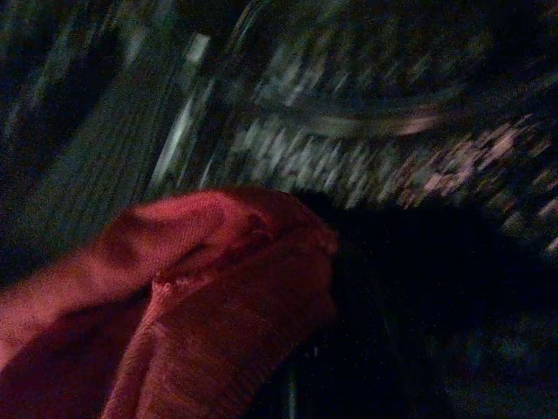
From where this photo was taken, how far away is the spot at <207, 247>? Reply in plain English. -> In this image, the depth of the spot at <207, 247> is roughly 101 millimeters.
